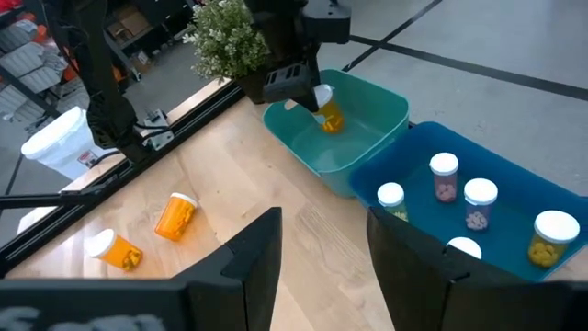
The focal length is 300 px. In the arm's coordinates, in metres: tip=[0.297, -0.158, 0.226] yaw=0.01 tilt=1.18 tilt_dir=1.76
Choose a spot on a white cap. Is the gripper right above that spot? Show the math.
White cap: pixel (556, 223)
Spot straight below the gripper: below the image
Offset right in the image: about 0.137 m
Offset up in the image: about 0.067 m
Image right, in the arm's axes = (cos(yaw), sin(yaw)) = (cos(0.01), sin(0.01)) = (1.000, 0.010)
Image up, in the arm's axes = (-sin(yaw), cos(yaw)) = (-0.010, 1.000)
Move = offset right * image right + offset up * image up = 0.137 * (1.000, 0.010) + 0.067 * (-0.010, 1.000) = (0.136, 0.068) m
Target = tip + move = (0.297, -0.158) + (0.136, 0.068) = (0.433, -0.090) m
Length of the move = sqrt(0.136^2 + 0.068^2) = 0.152 m
Lined up (within 0.02 m)? 0.152 >= 0.02, so no
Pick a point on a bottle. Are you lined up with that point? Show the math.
Bottle: pixel (390, 192)
Spot straight below the gripper: below the image
Offset right in the image: about 0.024 m
Offset up in the image: about 0.134 m
Image right, in the arm's axes = (cos(yaw), sin(yaw)) = (cos(0.01), sin(0.01)) = (1.000, 0.010)
Image up, in the arm's axes = (-sin(yaw), cos(yaw)) = (-0.010, 1.000)
Move = offset right * image right + offset up * image up = 0.024 * (1.000, 0.010) + 0.134 * (-0.010, 1.000) = (0.023, 0.134) m
Target = tip + move = (0.297, -0.158) + (0.023, 0.134) = (0.320, -0.024) m
Length of the move = sqrt(0.023^2 + 0.134^2) = 0.136 m
Lined up (within 0.02 m)? 0.136 >= 0.02, so no
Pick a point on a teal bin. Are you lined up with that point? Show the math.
Teal bin: pixel (332, 153)
Spot straight below the gripper: below the image
Offset right in the image: about -0.044 m
Offset up in the image: about 0.280 m
Image right, in the arm's axes = (cos(yaw), sin(yaw)) = (cos(0.01), sin(0.01)) = (1.000, 0.010)
Image up, in the arm's axes = (-sin(yaw), cos(yaw)) = (-0.010, 1.000)
Move = offset right * image right + offset up * image up = -0.044 * (1.000, 0.010) + 0.280 * (-0.010, 1.000) = (-0.047, 0.280) m
Target = tip + move = (0.297, -0.158) + (-0.047, 0.280) = (0.250, 0.122) m
Length of the move = sqrt((-0.047)^2 + 0.280^2) = 0.284 m
Lined up (within 0.02 m)? 0.284 >= 0.02, so no
